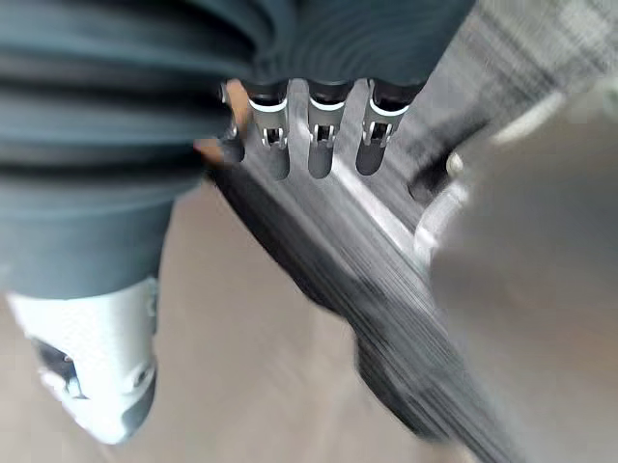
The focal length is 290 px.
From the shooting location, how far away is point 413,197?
59.0 cm

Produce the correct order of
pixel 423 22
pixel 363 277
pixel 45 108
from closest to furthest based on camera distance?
pixel 45 108 < pixel 423 22 < pixel 363 277

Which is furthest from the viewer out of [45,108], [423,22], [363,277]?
[363,277]

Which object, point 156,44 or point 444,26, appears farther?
point 444,26

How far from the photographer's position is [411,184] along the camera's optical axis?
58.9 centimetres

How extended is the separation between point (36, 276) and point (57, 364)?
1.24 inches

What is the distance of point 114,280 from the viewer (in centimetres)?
6.9

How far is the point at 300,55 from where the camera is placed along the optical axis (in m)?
0.066

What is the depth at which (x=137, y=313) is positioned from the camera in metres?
0.078

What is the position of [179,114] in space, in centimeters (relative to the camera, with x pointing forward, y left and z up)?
(5.5, 2.3, 2.4)

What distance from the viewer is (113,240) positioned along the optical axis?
0.209 feet

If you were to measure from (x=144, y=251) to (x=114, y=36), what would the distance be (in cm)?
4.5

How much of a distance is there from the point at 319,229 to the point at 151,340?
613mm

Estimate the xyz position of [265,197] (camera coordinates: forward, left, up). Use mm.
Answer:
(735, 92, 115)

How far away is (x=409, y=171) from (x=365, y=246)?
0.181 m

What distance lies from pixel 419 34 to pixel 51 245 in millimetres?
92

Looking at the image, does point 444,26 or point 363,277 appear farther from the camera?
point 363,277

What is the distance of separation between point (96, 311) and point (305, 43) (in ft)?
0.255

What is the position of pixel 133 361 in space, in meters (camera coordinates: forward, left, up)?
(0.082, 0.047, -0.033)

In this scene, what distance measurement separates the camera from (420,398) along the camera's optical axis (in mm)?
614

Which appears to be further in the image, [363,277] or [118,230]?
[363,277]

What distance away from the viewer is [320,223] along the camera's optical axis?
0.686 meters

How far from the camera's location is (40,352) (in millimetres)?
76
